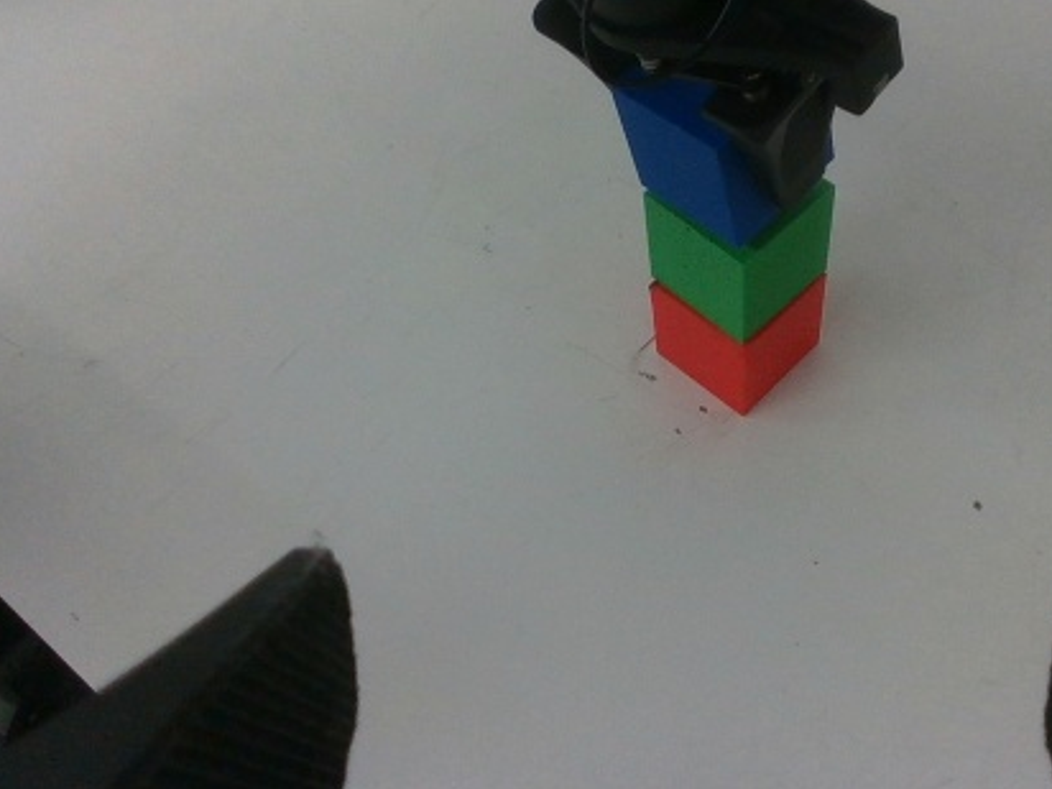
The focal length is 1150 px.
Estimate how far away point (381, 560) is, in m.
0.455
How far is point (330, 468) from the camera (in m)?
0.480
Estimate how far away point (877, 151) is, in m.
0.571
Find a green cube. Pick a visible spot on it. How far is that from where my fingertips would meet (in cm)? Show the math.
Where the fingertips would meet: pixel (690, 651), depth ≈ 11.9 cm
Green cube: pixel (728, 282), depth ≈ 41.5 cm
Ahead = object depth - fingertip depth = 41.5 - 11.9 = 29.6 cm
Right of the fingertips ≈ 3.2 cm
Down from the fingertips ≈ -5.3 cm
Total distance = √(ahead² + right² + down²) = √(29.6² + 3.2² + (-5.3)²) = 30.2 cm
